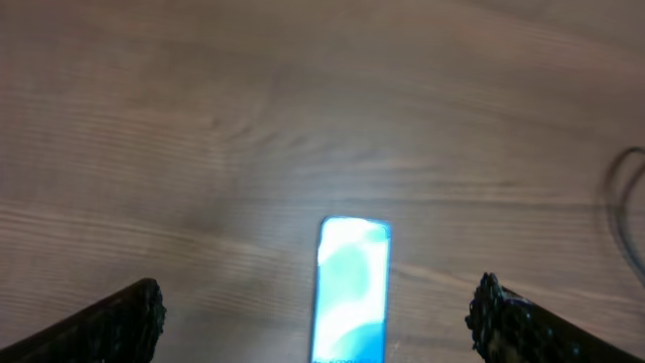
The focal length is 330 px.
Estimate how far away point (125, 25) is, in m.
0.352
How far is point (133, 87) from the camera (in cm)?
34.1
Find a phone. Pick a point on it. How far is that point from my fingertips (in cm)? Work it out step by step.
Where the fingertips would meet: at (320, 298), depth: about 9.5 cm
Phone: at (350, 308), depth: about 33.5 cm
Ahead = object depth - fingertip depth = 33.5 - 9.5 = 24.0 cm
Right of the fingertips: about 2.8 cm
Down from the fingertips: about 9.5 cm
Total distance = sqrt(ahead^2 + right^2 + down^2) = sqrt(24.0^2 + 2.8^2 + 9.5^2) = 26.0 cm
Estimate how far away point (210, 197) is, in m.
0.336
